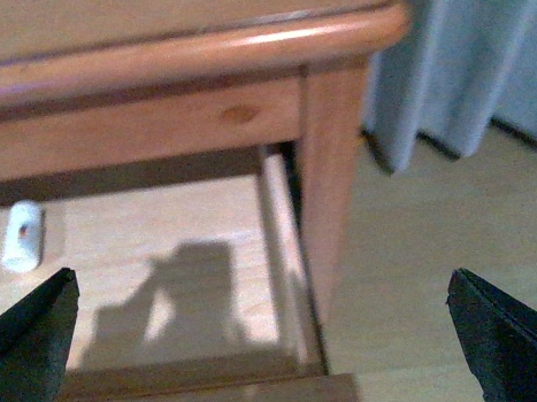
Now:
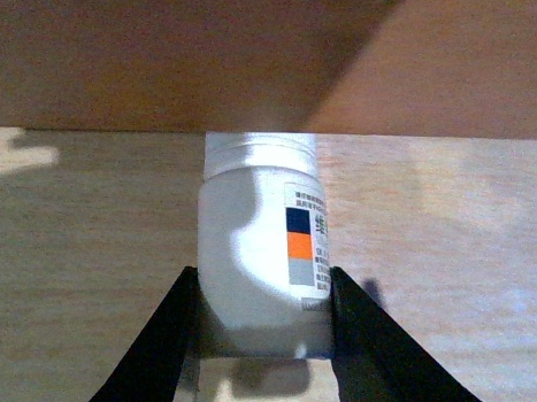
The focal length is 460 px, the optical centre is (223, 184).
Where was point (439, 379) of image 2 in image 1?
on the gripper
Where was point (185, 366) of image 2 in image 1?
on the gripper
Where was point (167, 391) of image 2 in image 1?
on the gripper
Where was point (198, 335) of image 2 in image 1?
on the gripper
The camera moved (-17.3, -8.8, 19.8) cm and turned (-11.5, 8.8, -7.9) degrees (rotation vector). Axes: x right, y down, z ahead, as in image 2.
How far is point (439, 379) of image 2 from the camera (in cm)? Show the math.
Same point in image 1: it moves with the camera, so can't triangulate
Estimated depth ≈ 6.8 cm
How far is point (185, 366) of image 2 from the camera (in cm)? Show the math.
Same point in image 1: it moves with the camera, so can't triangulate
Estimated depth ≈ 8.0 cm
